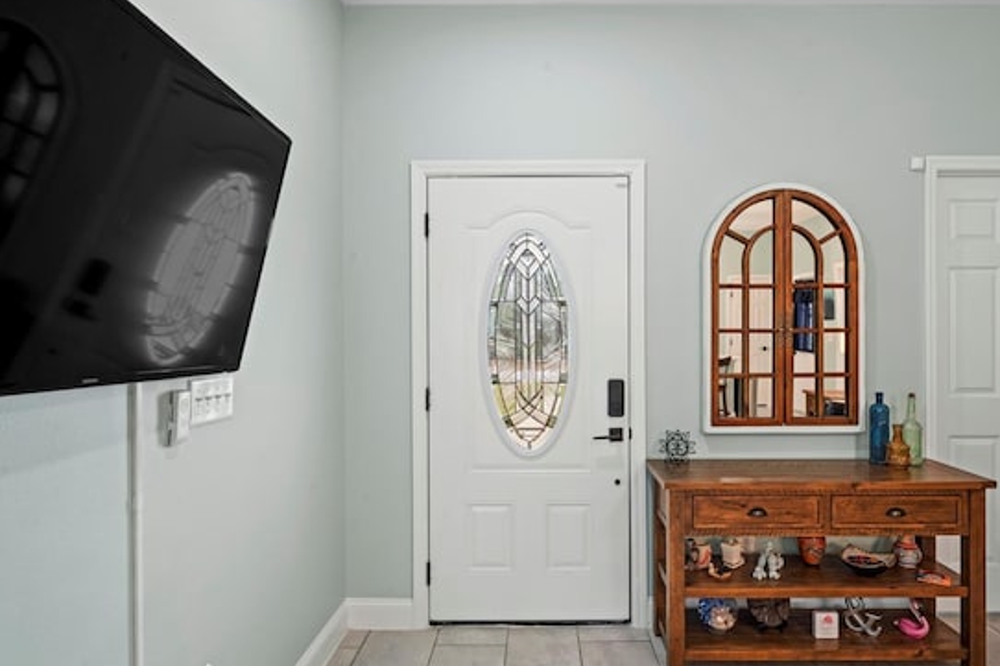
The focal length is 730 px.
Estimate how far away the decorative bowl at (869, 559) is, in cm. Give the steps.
Opposite edges: (839, 554), (891, 567)
Actual span ≈ 20.9 cm
Span in pixels = √((891 − 839)² + (567 − 554)²) = 54 px
Distance from the camera = focal length × actual span ÷ span in pixels = 730 × 20.9 ÷ 54 = 282.5 cm
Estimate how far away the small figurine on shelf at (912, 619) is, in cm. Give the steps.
Opposite edges: (921, 604), (900, 632)
Actual span ≈ 13.8 cm
Span in pixels = √((921 − 900)² + (632 − 604)²) = 35 px
Distance from the camera = focal length × actual span ÷ span in pixels = 730 × 13.8 ÷ 35 = 287.8 cm
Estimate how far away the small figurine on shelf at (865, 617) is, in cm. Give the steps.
Opposite edges: (862, 598), (862, 635)
Actual span ≈ 14.9 cm
Span in pixels = 635 − 598 = 37 px
Distance from the camera = focal length × actual span ÷ span in pixels = 730 × 14.9 ÷ 37 = 294.0 cm
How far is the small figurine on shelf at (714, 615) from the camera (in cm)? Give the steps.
Opposite edges: (697, 615), (737, 615)
Actual span ≈ 15.8 cm
Span in pixels = 737 − 697 = 40 px
Distance from the camera = focal length × actual span ÷ span in pixels = 730 × 15.8 ÷ 40 = 288.4 cm
